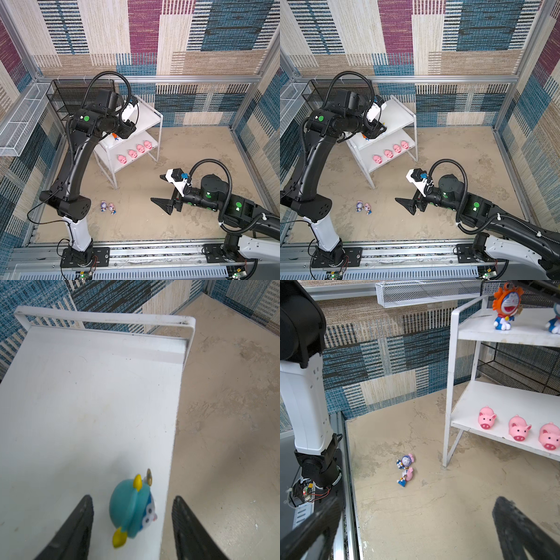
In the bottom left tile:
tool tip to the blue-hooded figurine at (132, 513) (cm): 1.2
